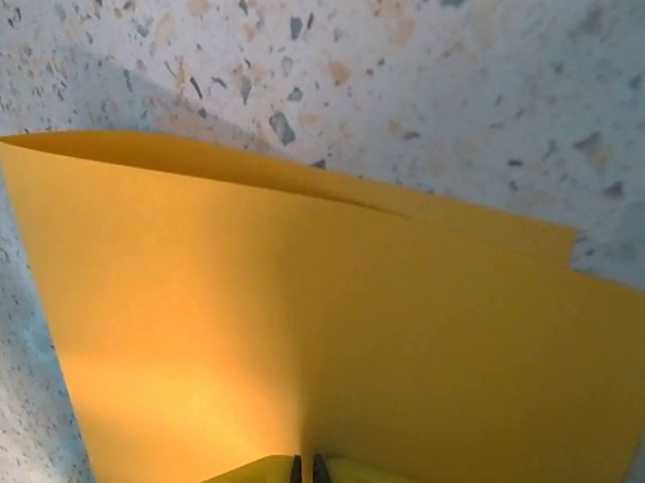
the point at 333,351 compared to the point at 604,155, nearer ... point at 604,155
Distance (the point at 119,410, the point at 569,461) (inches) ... 3.7
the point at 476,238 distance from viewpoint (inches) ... 2.4
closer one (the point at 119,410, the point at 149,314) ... point at 149,314
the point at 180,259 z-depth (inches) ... 3.5
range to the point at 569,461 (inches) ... 2.4
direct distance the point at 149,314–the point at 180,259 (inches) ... 0.7
